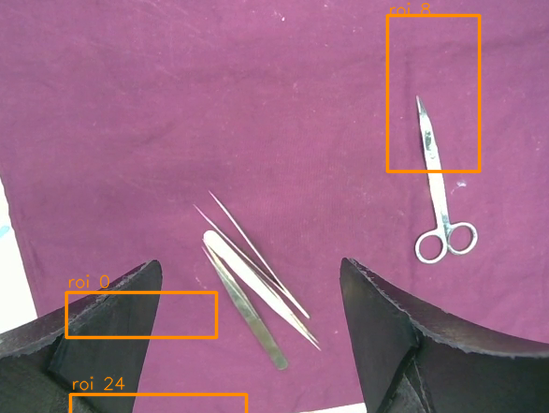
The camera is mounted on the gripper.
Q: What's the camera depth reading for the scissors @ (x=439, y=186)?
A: Around 11.5 in.
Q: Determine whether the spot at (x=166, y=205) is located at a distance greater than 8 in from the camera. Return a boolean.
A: True
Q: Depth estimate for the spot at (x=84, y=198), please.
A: Around 10.6 in.
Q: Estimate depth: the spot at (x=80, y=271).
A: Around 11.0 in.
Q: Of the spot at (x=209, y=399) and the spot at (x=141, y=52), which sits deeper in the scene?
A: The spot at (x=209, y=399).
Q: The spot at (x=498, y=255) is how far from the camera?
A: Around 12.2 in.
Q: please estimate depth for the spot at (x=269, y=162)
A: Around 10.9 in.
